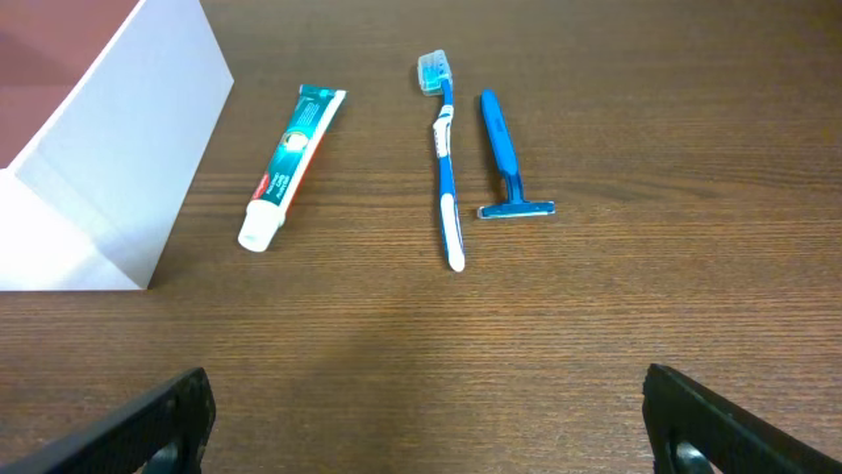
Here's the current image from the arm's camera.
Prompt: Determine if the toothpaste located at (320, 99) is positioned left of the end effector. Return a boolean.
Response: true

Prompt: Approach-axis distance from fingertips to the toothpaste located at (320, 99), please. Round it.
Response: 25 cm

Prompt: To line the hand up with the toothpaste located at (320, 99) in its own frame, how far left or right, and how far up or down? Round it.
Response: left by 7 cm, then up by 3 cm

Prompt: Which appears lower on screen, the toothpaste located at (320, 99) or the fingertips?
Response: the fingertips

